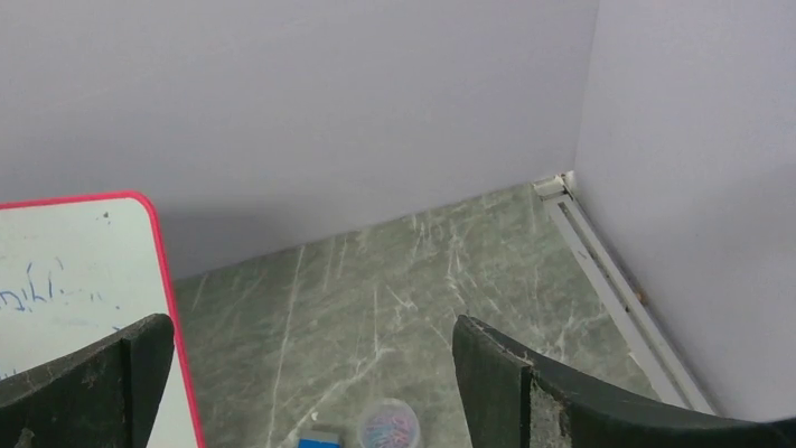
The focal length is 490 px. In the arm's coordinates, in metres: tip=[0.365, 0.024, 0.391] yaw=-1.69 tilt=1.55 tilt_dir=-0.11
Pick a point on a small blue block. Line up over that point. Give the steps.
Small blue block: at (319, 445)
Going straight down, the gripper lands: below the picture
Offset right in the picture ≈ -0.100 m
Offset up in the picture ≈ 0.093 m
Picture right, in the arm's axes = (cos(yaw), sin(yaw)) = (cos(-1.69), sin(-1.69)) = (-0.119, -0.993)
Picture up, in the arm's axes = (-sin(yaw), cos(yaw)) = (0.993, -0.119)
Move = offset right * picture right + offset up * picture up = -0.100 * (-0.119, -0.993) + 0.093 * (0.993, -0.119) = (0.104, 0.088) m
Target = tip + move = (0.365, 0.024) + (0.104, 0.088) = (0.469, 0.112) m
Length of the move = sqrt(0.104^2 + 0.088^2) = 0.136 m
Lined up already (within 0.02 m)? 0.136 >= 0.02, so no
